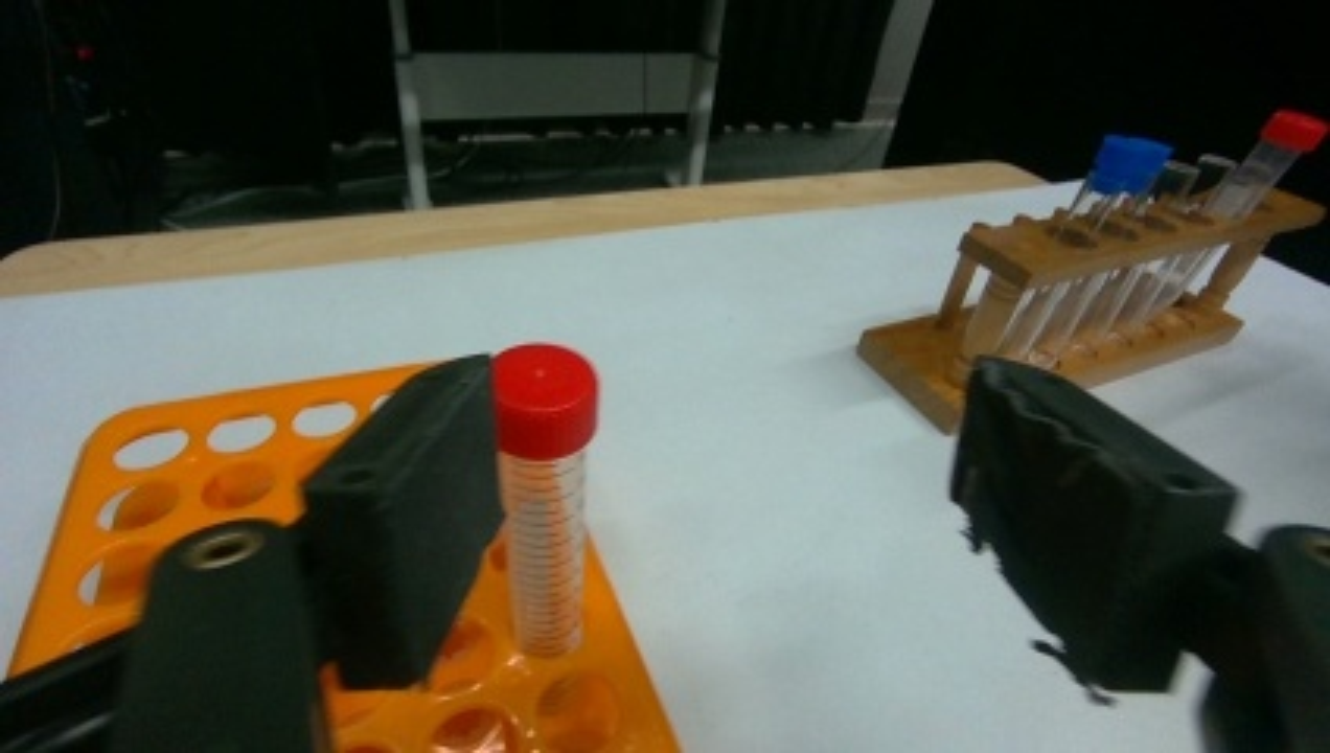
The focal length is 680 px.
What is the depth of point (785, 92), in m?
2.429
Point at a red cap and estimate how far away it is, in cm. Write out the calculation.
Pixel: (541, 371)
Endpoints: (545, 346), (545, 459)
Span in the image = 459 - 346 = 113 px
True span ≈ 2.1 cm
Depth = focal length × true span / span in the image = 680 × 2.1 / 113 = 12.6 cm
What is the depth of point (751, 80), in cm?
234.3
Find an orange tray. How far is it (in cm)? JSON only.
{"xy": [192, 462], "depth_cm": 18.9}
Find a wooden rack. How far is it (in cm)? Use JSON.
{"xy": [920, 352], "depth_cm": 33.3}
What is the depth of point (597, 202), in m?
0.509
